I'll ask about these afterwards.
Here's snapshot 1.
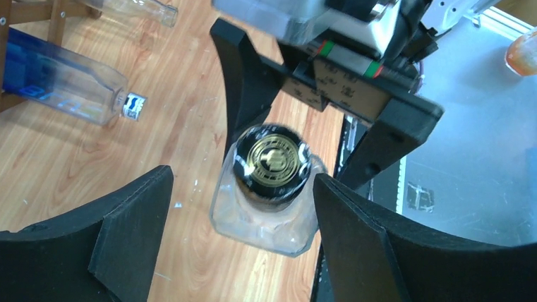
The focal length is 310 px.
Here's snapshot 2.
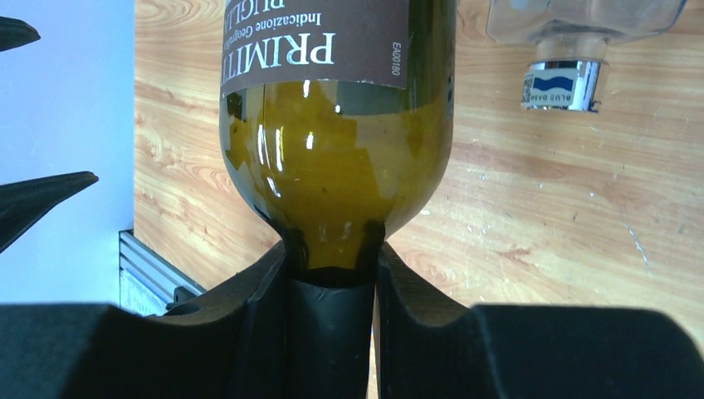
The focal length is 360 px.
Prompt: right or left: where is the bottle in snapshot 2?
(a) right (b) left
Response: a

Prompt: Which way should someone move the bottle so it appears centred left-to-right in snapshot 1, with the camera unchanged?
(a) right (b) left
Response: a

